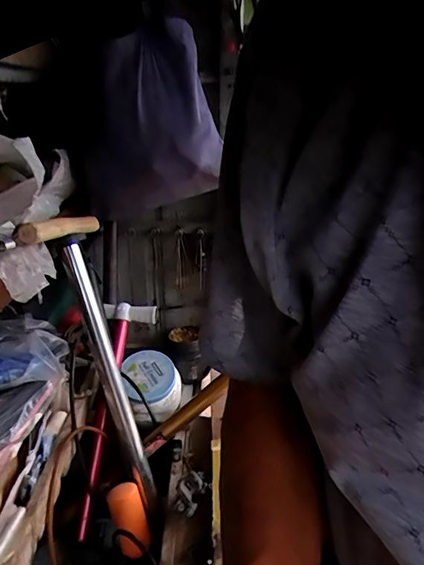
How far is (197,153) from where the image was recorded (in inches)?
29.61

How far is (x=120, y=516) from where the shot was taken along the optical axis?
2.255 ft

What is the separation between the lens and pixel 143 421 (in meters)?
0.893

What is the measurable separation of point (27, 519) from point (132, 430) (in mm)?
208

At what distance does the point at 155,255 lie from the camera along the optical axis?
1.021 meters

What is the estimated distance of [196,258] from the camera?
1014mm

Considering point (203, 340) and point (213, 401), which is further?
point (213, 401)

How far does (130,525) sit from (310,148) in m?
0.664

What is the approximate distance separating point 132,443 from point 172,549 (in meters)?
0.173

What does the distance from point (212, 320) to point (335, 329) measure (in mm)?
149

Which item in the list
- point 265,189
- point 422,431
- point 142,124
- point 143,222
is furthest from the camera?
point 143,222

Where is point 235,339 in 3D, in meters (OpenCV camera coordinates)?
(0.018, 0.043, 0.338)

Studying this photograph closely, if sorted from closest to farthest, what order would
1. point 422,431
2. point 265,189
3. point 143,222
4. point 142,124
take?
point 422,431 → point 265,189 → point 142,124 → point 143,222

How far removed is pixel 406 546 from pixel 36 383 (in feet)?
1.996

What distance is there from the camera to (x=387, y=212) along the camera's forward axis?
0.175 m

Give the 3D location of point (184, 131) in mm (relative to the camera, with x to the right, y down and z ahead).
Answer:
(-47, -257, 757)

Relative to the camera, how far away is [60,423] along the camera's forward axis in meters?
0.784

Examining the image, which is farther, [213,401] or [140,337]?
[140,337]

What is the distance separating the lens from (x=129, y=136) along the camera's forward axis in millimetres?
750

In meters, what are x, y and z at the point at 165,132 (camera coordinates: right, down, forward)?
(-0.079, -0.254, 0.757)

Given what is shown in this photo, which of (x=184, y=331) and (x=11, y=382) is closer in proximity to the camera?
(x=11, y=382)

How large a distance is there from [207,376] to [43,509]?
481 mm

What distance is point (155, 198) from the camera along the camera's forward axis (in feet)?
2.749
